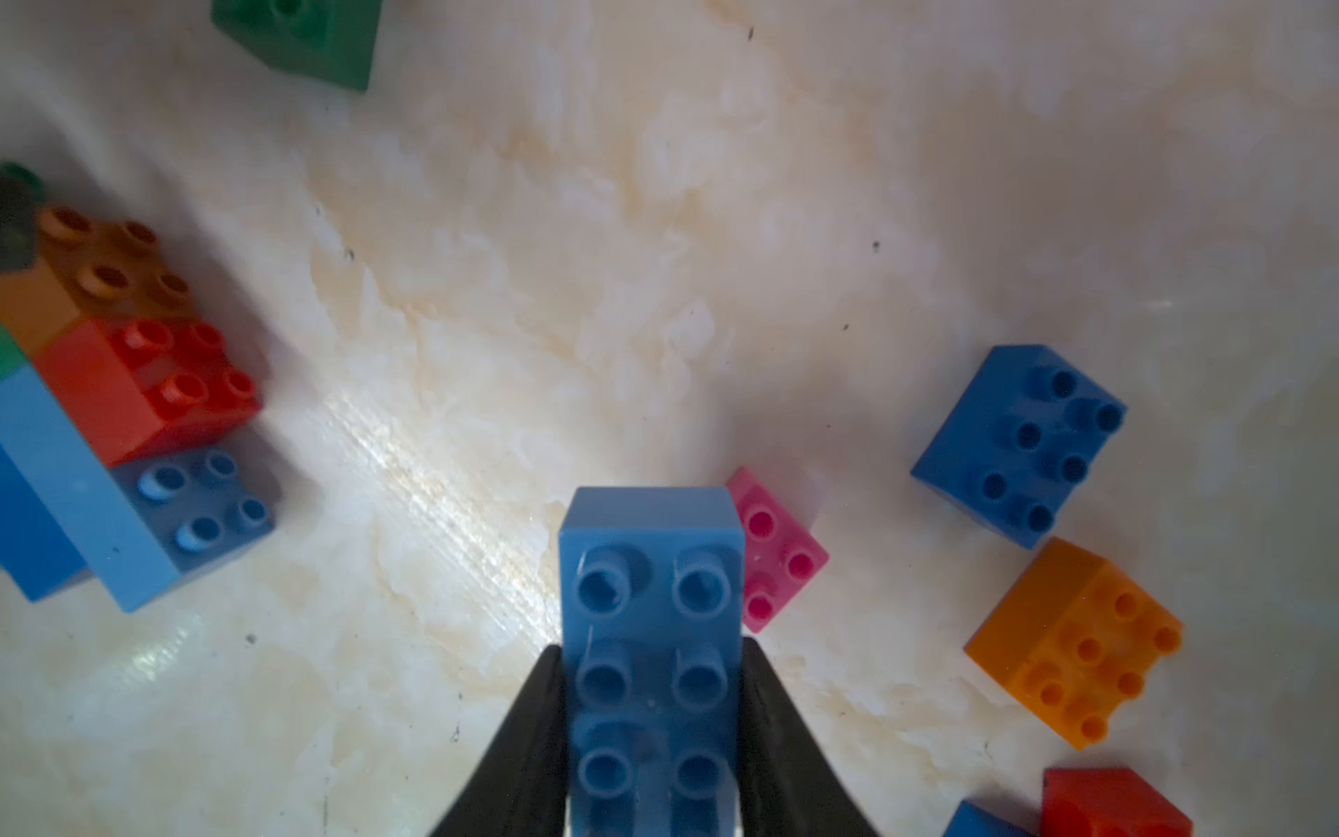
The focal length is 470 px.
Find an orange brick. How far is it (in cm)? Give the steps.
Pixel: (1076, 635)
Opposite edges: (1023, 705), (1128, 577)
Size in the image = sqrt((1128 - 1023)^2 + (705 - 577)^2) = 166 px
Actual size: about 4.8 cm
Depth = focal length * actual size / size in the image = 470 * 4.8 / 166 = 13.6 cm
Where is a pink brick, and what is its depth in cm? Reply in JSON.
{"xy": [788, 556], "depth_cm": 13.3}
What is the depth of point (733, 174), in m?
0.148
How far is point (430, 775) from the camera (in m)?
0.159
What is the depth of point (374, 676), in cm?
15.6
